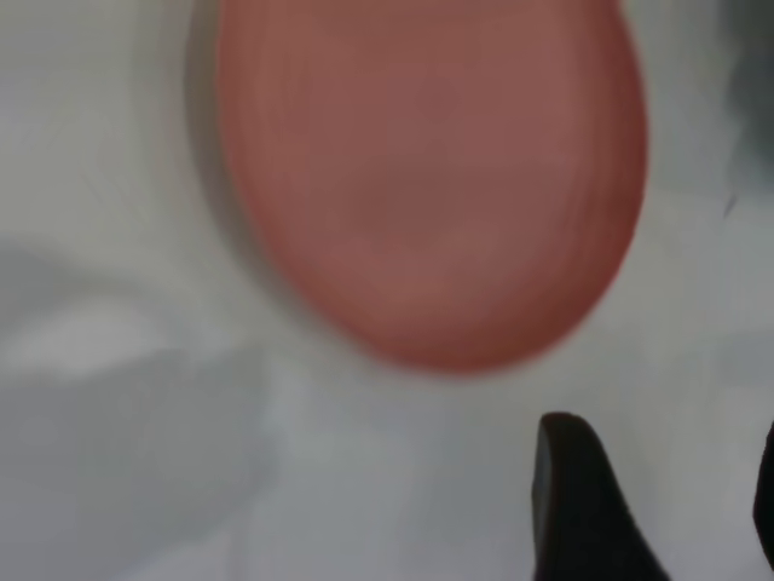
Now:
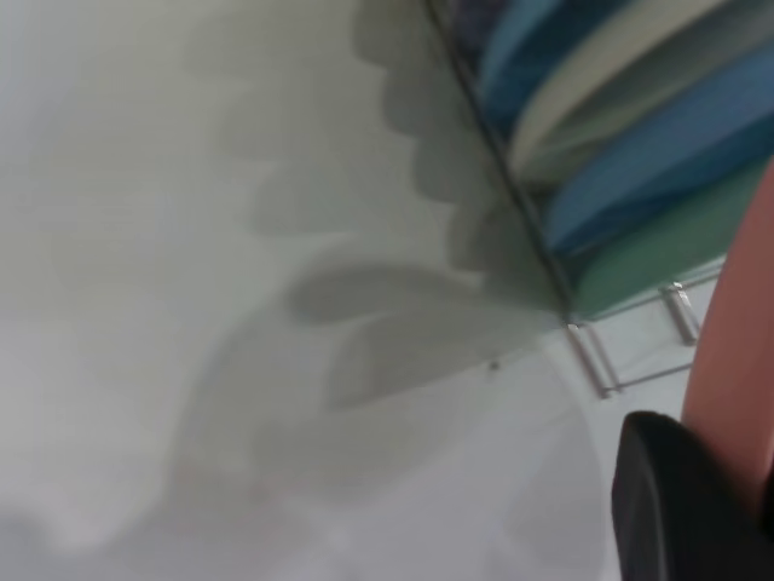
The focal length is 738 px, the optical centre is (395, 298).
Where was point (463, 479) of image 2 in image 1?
[668, 338]
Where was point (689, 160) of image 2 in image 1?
out of view
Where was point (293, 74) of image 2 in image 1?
out of view
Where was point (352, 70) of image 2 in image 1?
out of view
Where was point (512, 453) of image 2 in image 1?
[708, 334]
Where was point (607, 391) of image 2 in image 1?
out of view
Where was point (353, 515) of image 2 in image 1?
[585, 327]
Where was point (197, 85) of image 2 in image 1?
out of view
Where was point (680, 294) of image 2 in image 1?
out of view
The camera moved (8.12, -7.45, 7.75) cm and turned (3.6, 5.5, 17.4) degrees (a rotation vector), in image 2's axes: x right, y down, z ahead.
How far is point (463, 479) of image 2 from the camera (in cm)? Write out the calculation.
Match in image 1: (668, 338)
Lens distortion: small
Without the rotation = (668, 338) rotated by (-3.6, -5.5, -17.4) degrees = (598, 311)
Shift in y = 311 - 479 = -168 px
Pixels from centre = 311 - 298 = 13 px
Depth = (focal length * move down - pixels from centre * move ahead) / shift = (738 * (-7.45) - 13 * 7.75) / (-168) = (-5498.1 - 100.75) / (-168) = -5598.85 / (-168) = 33.3 cm
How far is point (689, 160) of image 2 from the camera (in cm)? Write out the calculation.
Match in image 1: out of view, so can't triangulate
Depth by eye: about 26.4 cm
